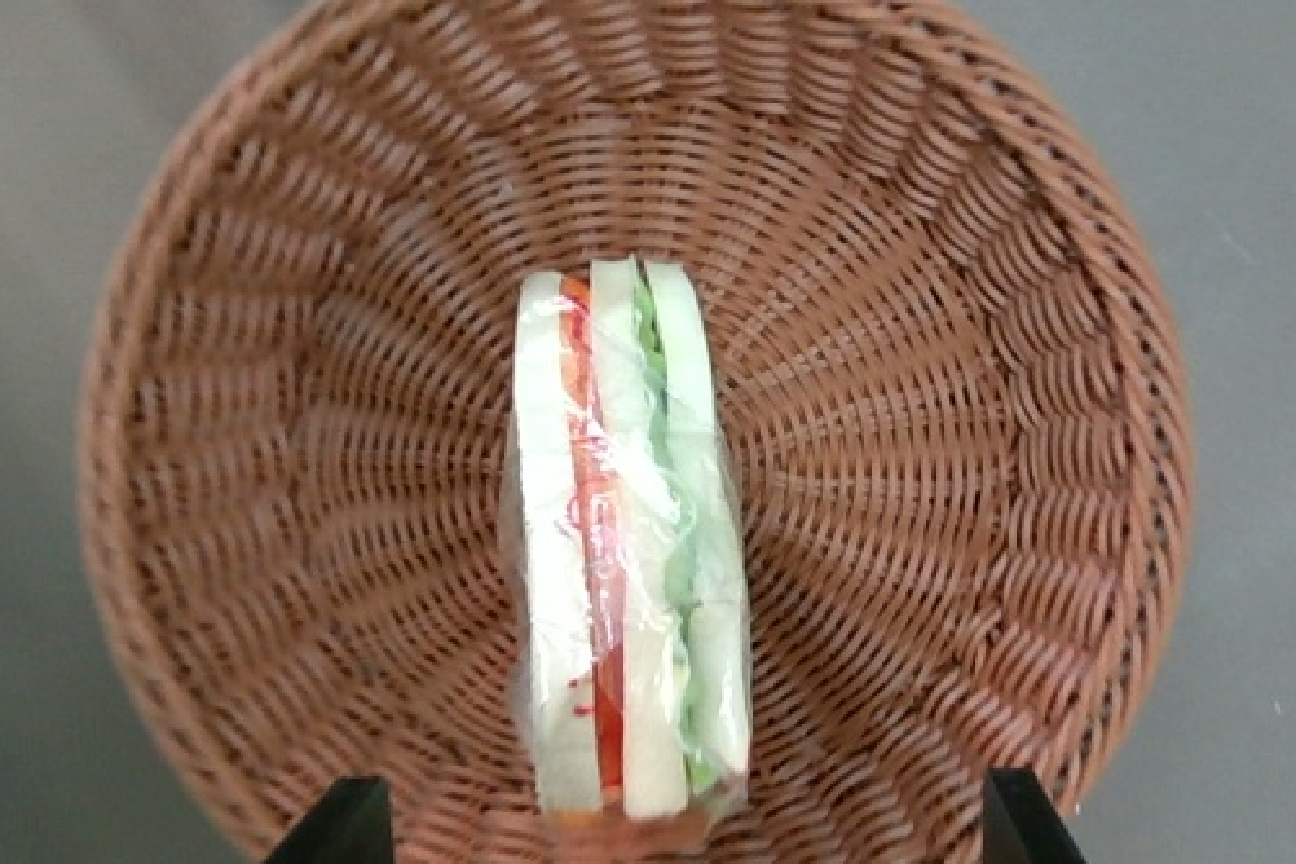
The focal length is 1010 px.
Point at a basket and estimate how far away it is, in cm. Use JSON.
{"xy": [955, 272], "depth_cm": 28.6}
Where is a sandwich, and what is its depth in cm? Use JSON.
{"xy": [627, 554], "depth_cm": 20.8}
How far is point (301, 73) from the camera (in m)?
0.248
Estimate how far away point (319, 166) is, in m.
0.270
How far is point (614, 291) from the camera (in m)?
0.236
